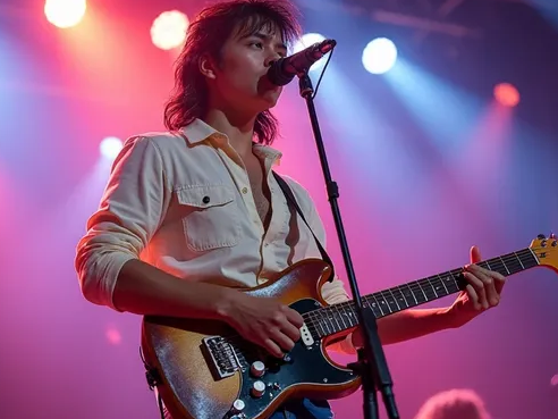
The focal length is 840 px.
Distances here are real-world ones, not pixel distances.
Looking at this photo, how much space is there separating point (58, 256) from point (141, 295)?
8150mm

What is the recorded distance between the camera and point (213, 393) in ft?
7.82

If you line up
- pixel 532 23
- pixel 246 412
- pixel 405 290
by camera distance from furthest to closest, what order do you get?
pixel 532 23, pixel 405 290, pixel 246 412

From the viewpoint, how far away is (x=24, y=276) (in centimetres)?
1007

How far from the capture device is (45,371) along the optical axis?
9.89 metres

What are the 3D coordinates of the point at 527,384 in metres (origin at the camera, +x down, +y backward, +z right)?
(1.88, -9.13, 2.68)

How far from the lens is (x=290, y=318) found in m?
2.47

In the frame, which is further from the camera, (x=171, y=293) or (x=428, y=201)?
(x=428, y=201)

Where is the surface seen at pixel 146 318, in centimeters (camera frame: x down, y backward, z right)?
(33, -250, -39)

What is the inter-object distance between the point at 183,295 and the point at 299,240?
0.66 meters

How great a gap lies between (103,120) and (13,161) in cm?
119

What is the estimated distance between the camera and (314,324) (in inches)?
103

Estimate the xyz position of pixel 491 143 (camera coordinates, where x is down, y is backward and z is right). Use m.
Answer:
(-0.76, -9.77, 2.45)

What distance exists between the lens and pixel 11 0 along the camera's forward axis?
880 cm

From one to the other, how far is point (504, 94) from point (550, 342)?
2.80 meters

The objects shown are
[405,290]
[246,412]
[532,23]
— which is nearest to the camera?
[246,412]

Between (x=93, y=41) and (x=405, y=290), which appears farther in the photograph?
(x=93, y=41)

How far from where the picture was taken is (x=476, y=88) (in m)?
9.77

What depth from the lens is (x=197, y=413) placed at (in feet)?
7.66

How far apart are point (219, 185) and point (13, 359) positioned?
7750 mm

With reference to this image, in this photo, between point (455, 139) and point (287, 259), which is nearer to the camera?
point (287, 259)

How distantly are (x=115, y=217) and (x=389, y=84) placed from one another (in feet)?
24.8

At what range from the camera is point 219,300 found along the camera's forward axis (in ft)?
8.04
